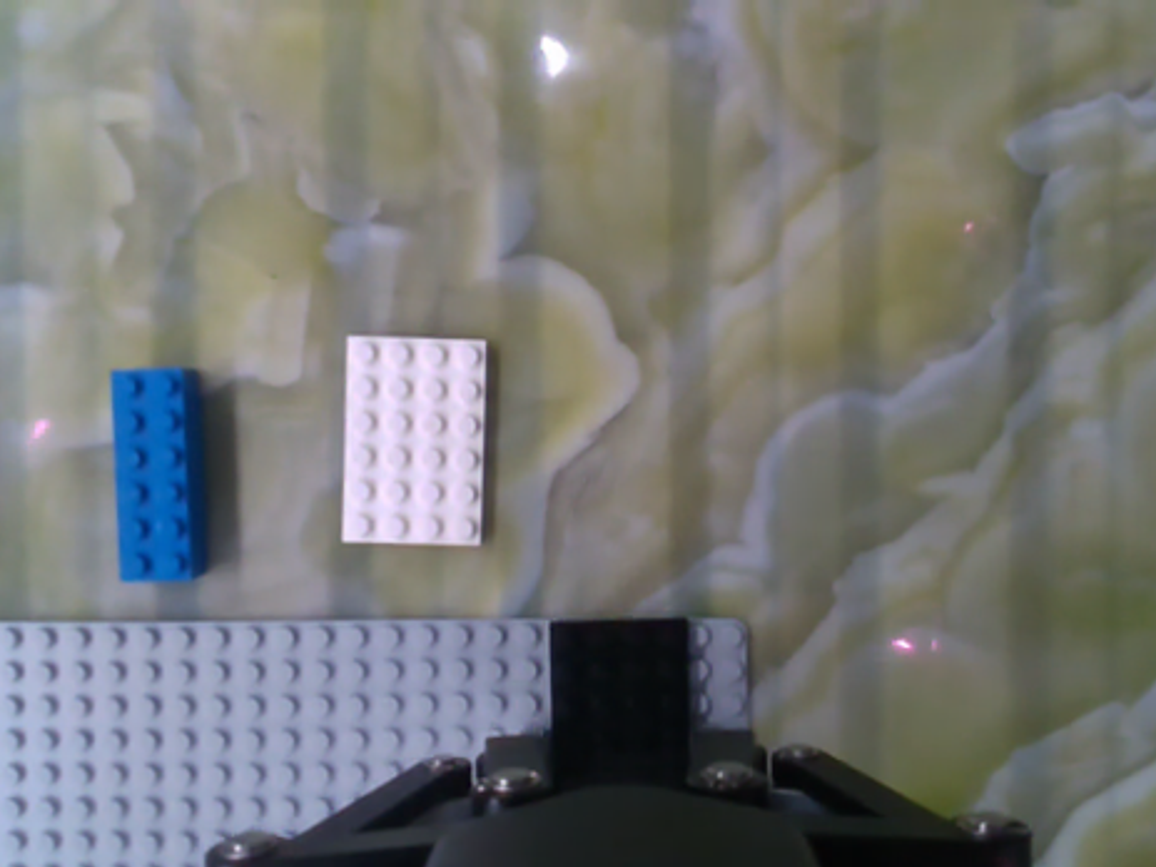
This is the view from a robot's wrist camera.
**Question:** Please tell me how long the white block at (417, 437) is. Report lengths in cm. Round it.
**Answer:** 5 centimetres

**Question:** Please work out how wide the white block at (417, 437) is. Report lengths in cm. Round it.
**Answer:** 3 centimetres

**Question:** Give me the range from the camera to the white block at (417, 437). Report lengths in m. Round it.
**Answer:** 0.26 metres

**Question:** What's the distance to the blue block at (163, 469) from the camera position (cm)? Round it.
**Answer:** 25 centimetres

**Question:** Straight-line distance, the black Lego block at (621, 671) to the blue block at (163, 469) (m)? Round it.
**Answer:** 0.11 metres

